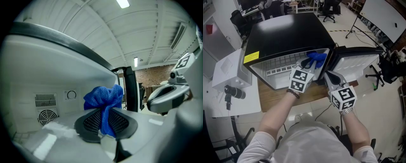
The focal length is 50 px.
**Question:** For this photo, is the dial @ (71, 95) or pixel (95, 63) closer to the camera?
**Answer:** pixel (95, 63)

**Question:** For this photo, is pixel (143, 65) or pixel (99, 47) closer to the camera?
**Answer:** pixel (99, 47)

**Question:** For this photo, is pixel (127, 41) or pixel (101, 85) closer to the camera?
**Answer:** pixel (101, 85)

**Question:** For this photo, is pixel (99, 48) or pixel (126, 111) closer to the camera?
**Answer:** pixel (126, 111)

